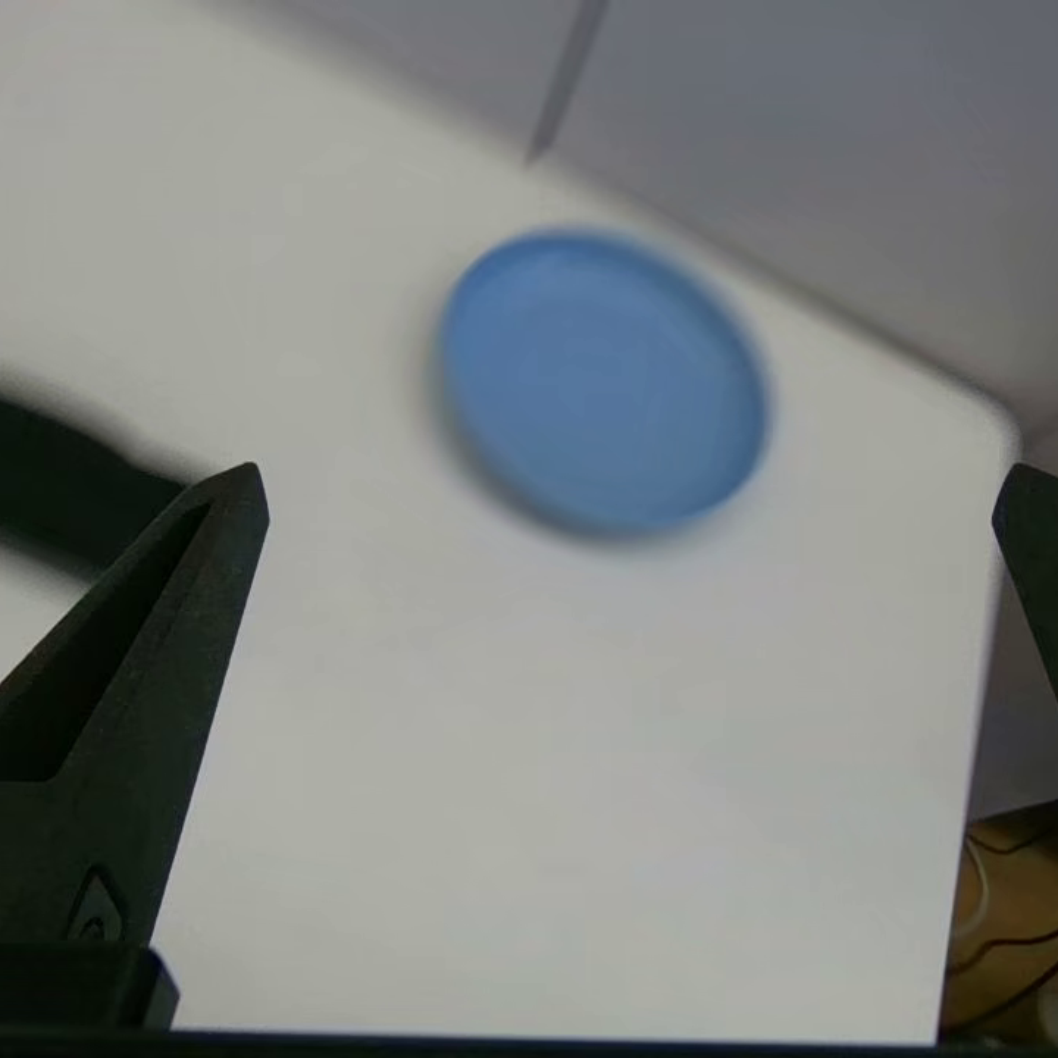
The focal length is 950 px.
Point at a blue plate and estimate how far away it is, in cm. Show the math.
Location: (606, 384)
Endpoints: (449, 297), (748, 477)
Size in pixels = √((748 − 449)² + (477 − 297)²) = 349 px
True size ≈ 19.9 cm
Distance = focal length × true size / size in pixels = 950 × 19.9 / 349 = 54.2 cm
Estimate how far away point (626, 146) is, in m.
0.61
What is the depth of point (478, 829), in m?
0.44
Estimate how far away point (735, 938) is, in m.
0.45
